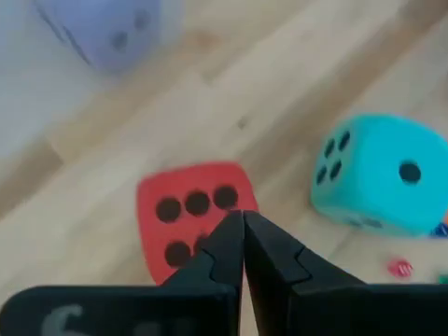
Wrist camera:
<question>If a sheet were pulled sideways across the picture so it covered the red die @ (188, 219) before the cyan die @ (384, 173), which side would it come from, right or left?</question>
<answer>left</answer>
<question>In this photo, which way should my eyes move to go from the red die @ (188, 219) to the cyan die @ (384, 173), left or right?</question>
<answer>right</answer>
